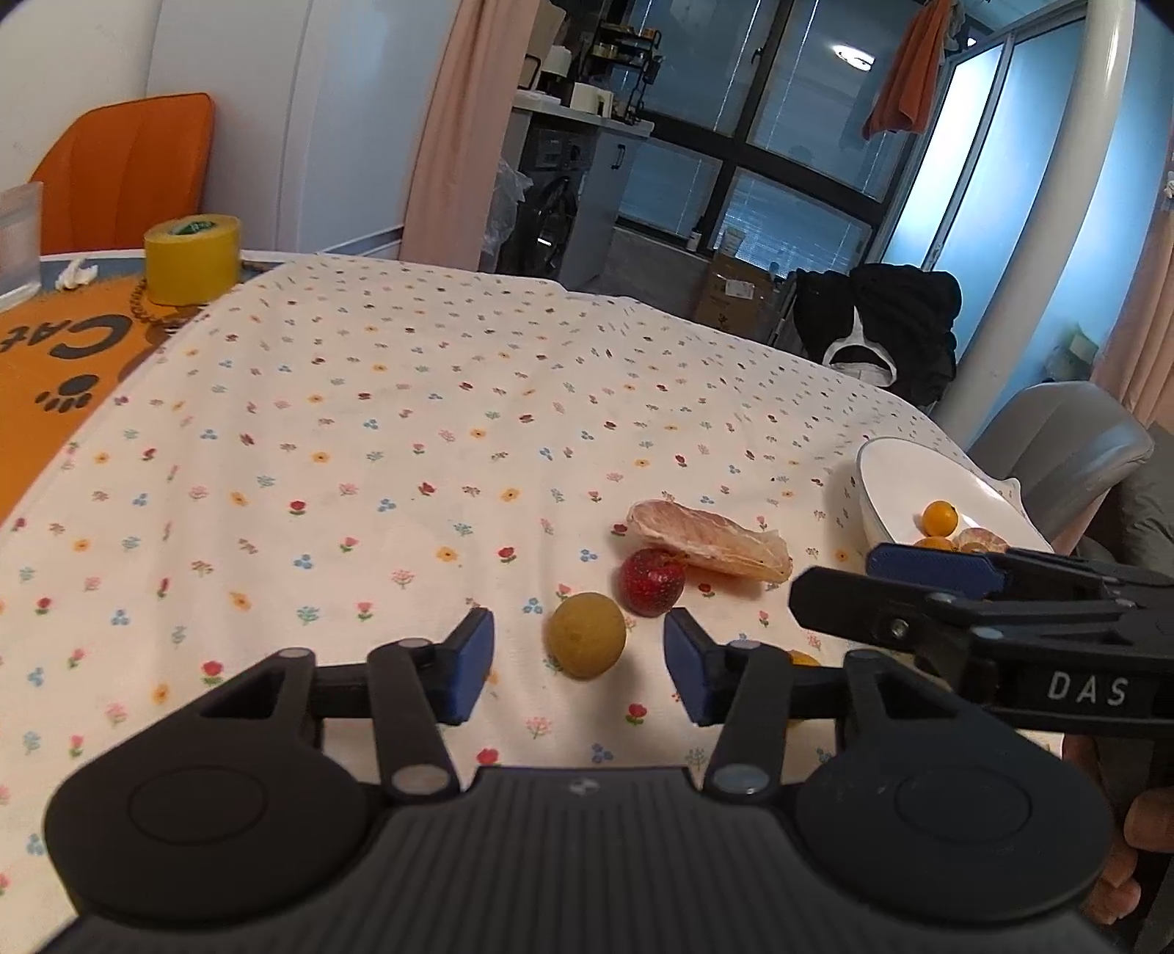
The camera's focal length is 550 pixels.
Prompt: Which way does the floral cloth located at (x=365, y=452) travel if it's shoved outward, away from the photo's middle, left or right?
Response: left

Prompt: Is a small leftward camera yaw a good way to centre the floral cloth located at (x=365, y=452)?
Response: yes

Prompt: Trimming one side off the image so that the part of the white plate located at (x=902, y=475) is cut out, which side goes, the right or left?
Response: right

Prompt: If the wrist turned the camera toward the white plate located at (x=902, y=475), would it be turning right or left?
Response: right

